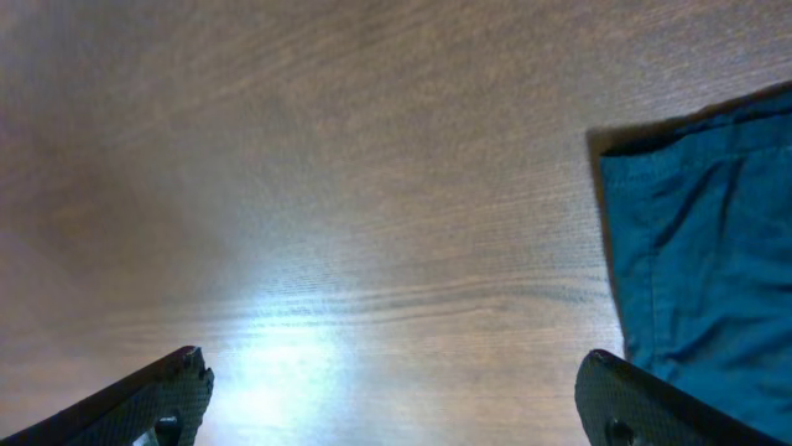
In the photo, the navy garment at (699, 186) is found to the right of the gripper.
In the end effector frame, the vertical misalignment between the approach axis and the navy garment is 0.4 in up.
The axial distance from the jaws to the navy garment is 4.1 in.
